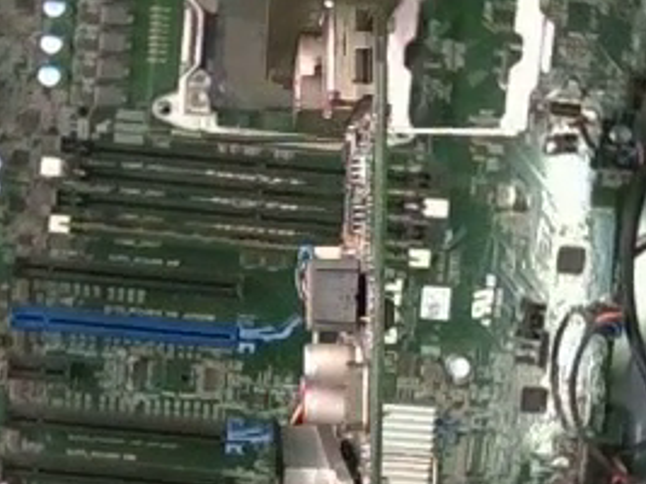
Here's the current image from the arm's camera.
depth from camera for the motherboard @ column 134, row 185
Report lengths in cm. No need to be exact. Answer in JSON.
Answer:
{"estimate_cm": 38}
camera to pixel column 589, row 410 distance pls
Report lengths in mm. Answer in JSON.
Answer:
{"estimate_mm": 391}
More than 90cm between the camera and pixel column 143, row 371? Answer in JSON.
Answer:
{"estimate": false}
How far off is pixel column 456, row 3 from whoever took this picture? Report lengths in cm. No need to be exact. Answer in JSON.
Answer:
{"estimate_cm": 38}
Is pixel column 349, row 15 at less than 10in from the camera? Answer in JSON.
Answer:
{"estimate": true}
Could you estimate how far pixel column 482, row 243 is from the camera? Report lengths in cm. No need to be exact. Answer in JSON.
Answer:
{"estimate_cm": 39}
